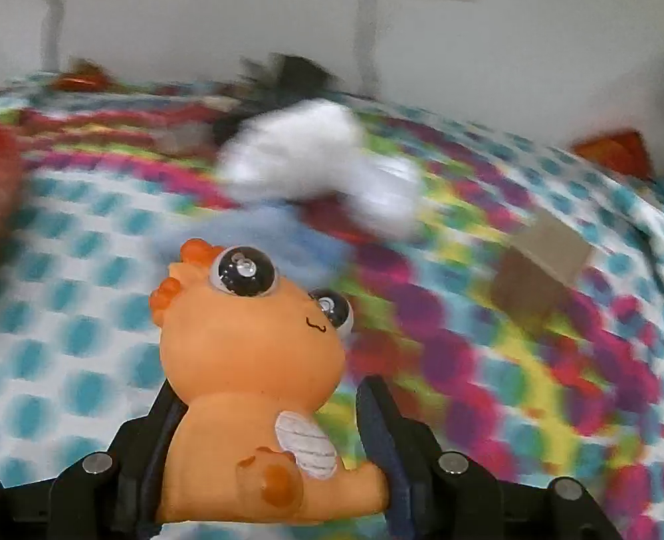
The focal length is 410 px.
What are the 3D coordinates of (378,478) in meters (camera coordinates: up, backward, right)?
(-0.046, -0.083, 0.012)

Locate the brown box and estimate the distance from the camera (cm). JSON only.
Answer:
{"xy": [540, 266], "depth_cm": 17.6}

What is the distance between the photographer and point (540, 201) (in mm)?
279

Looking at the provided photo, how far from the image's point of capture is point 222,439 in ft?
0.252

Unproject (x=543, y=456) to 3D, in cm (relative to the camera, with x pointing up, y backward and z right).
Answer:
(-8.4, -15.9, 10.2)

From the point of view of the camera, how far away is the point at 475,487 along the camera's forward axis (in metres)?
0.071

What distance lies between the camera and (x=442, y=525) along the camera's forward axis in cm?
6.6

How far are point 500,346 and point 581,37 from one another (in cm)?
27.4

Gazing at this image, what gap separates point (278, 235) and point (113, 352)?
0.102 metres

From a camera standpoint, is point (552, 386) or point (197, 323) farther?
point (552, 386)

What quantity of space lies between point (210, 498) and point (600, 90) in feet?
1.325

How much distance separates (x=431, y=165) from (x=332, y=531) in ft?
0.817

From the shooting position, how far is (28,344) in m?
0.173

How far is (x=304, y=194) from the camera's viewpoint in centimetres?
23.3

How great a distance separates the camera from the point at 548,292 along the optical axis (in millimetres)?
178

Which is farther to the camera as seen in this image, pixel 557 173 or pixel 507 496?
pixel 557 173

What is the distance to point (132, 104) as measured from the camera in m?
0.340

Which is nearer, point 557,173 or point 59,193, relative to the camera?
point 59,193
